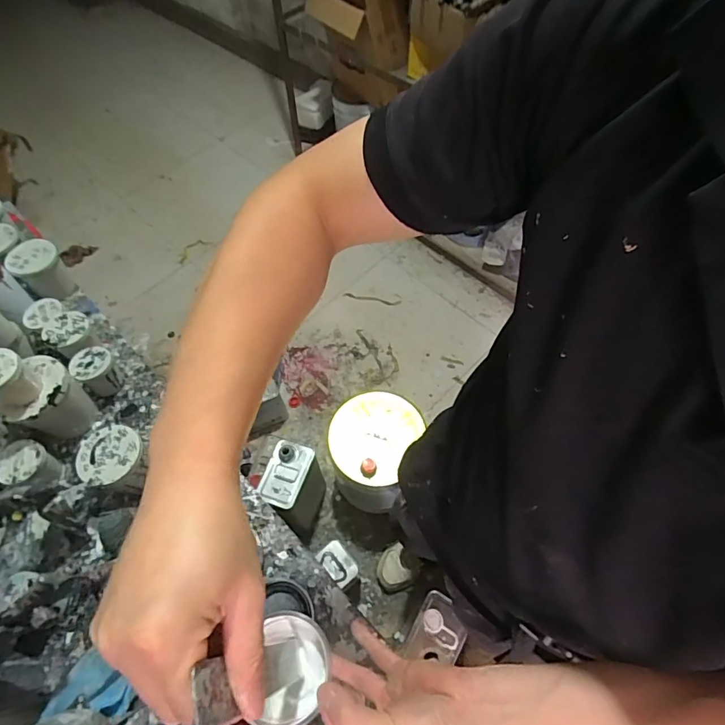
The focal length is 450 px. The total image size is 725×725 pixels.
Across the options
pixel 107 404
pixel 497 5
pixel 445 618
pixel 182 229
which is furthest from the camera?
pixel 182 229

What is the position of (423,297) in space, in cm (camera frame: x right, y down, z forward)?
(22.2, -23.7, 163.5)

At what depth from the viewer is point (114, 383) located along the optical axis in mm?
801

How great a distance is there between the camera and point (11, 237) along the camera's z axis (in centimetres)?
88.1

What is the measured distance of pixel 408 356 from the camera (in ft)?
5.095

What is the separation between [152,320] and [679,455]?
5.585 ft

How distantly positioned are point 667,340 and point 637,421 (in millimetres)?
45

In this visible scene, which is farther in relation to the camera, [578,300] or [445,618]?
[445,618]

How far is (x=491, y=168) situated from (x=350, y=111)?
5.043ft

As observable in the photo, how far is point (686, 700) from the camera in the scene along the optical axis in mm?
302

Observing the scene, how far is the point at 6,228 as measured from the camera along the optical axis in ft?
2.907

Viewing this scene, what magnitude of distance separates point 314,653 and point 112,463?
439mm

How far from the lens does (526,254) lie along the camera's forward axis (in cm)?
25.5

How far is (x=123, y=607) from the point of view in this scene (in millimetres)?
209

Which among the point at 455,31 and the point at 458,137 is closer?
the point at 458,137

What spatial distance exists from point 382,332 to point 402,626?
902mm

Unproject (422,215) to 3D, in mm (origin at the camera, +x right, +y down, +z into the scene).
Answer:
(40, -96, 296)

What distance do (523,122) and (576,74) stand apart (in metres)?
0.030

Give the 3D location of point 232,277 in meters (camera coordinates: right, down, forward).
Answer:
(-0.086, -0.056, 0.300)

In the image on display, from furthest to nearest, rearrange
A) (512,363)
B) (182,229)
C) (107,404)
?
1. (182,229)
2. (107,404)
3. (512,363)

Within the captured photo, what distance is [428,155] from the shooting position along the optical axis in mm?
269

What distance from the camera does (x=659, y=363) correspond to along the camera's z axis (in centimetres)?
21.4

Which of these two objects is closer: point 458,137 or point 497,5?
point 458,137
